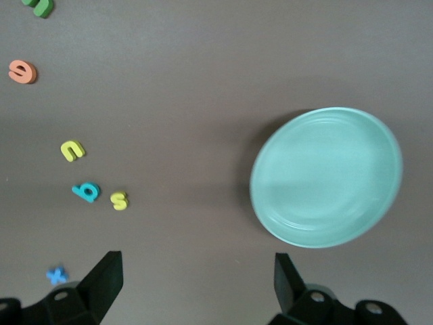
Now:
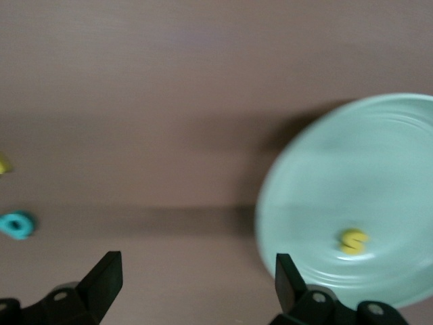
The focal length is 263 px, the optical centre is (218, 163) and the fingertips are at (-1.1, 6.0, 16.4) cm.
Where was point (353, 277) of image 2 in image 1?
[313, 226]
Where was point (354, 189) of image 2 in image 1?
[310, 169]
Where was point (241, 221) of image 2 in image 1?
[241, 191]
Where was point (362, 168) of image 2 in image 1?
[314, 154]
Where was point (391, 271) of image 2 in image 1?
[337, 221]
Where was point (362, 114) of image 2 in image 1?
[310, 119]
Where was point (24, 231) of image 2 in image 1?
[94, 196]
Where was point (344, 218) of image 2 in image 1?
[305, 189]
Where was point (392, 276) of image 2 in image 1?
[338, 224]
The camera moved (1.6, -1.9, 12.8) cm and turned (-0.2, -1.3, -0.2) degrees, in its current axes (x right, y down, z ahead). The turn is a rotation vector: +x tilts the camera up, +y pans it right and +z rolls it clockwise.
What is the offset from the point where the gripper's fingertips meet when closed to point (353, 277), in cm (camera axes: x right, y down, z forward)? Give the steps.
In image 1: (313, 226)
Lens distortion: small
Corrected for the turn = (313, 226) rotated by (0.2, 1.3, 0.2) degrees = (319, 226)
Disparity in y = 226 - 277 = -51 px
Pixels from centre = 226 - 163 = 63 px
Depth = (focal length × move down - pixels from centre × move ahead) / disparity = (263 × (-1.9) - 63 × 12.8) / (-51) = (-499.7 - 806.4) / (-51) = -1306.1 / (-51) = 25.6 cm
Right of the camera ≈ 13.3 cm
Down from the camera ≈ 11.3 cm
From the fingertips = (right, down, depth) - fingertips = (13.3, 11.3, 25.6) - (-1.1, 6.0, 16.4) = (14.4, 5.3, 9.2) cm
Between the fingers? no
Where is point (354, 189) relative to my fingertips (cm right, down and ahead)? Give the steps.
In image 1: (310, 169)
Lens distortion: small
Corrected for the turn = (310, 169) rotated by (0.2, 1.3, 0.2) degrees = (317, 168)
Disparity in x = 317 - 354 = -37 px
Pixels from centre = 317 - 218 = 99 px
Depth = (focal length × move right - pixels from centre × move ahead) / disparity = (263 × 1.6 - 99 × 12.8) / (-37) = (420.8 - 1267.2) / (-37) = -846.4 / (-37) = 22.9 cm
Right of the camera ≈ 12.0 cm
Down from the camera ≈ 2.3 cm
From the fingertips = (right, down, depth) - fingertips = (12.0, 2.3, 22.9) - (-1.1, 6.0, 16.4) = (13.1, -3.7, 6.5) cm
Between the fingers? no
